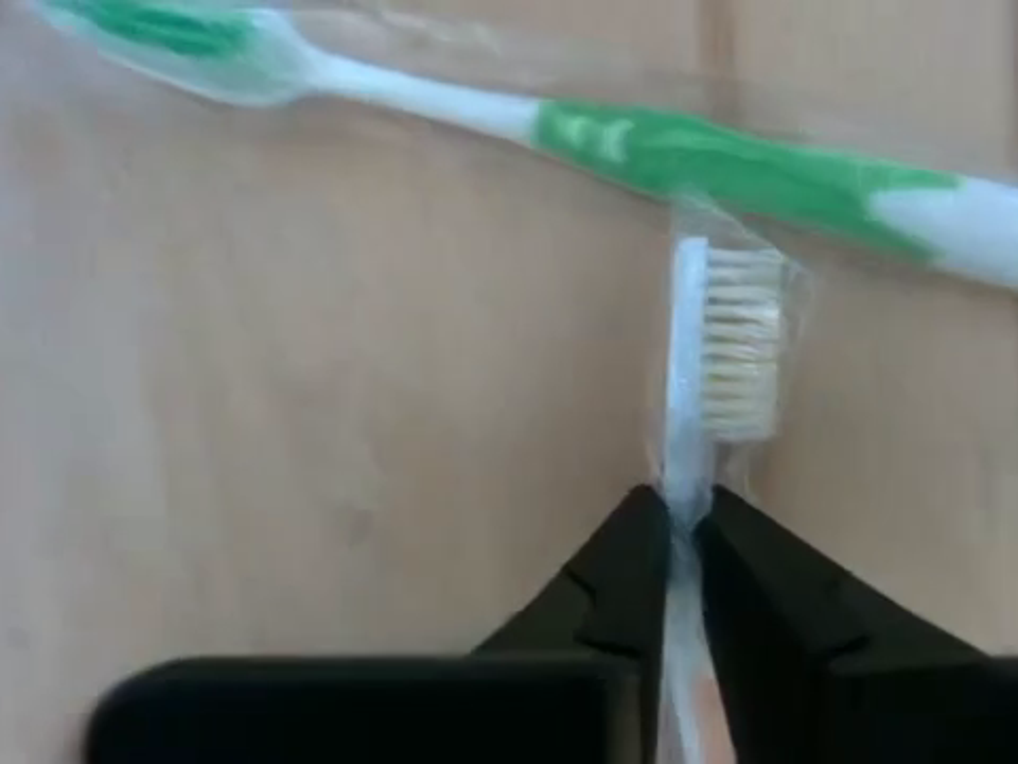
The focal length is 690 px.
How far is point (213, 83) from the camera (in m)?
0.101
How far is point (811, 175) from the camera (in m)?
0.097
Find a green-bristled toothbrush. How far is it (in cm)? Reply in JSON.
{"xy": [1004, 234], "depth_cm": 9.7}
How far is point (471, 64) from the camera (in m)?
0.103
